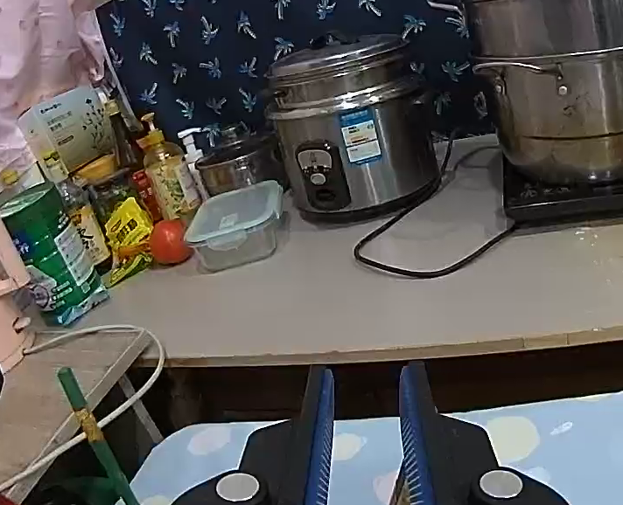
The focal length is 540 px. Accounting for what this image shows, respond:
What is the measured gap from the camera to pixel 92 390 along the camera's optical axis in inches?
22.24

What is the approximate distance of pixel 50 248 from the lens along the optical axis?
2.528ft

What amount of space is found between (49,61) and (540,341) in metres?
1.07

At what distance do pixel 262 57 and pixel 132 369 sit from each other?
27.33 inches

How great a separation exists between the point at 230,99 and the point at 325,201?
464 mm

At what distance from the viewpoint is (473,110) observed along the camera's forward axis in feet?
3.25

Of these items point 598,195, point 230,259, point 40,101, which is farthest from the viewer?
point 40,101

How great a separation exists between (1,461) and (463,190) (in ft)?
2.45

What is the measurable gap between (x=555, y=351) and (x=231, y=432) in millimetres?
348

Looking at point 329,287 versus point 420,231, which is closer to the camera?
point 329,287

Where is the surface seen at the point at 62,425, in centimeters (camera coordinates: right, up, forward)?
(-27.0, -18.3, 51.8)

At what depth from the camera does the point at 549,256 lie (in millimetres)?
589

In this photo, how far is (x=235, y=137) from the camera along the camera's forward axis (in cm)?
105.9

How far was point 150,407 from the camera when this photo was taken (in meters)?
0.74

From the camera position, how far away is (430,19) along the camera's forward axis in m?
0.91

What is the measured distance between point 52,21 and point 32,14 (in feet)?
0.18

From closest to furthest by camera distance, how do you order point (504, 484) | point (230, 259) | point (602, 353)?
point (504, 484)
point (602, 353)
point (230, 259)

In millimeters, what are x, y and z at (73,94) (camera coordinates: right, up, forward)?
(-538, 348, 1097)

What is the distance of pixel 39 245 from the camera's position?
75.9cm

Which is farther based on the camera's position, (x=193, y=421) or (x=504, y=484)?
(x=193, y=421)

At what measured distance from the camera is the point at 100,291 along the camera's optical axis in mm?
847

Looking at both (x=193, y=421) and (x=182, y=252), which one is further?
(x=182, y=252)

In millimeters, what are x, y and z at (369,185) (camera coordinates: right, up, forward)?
(85, 99, 795)
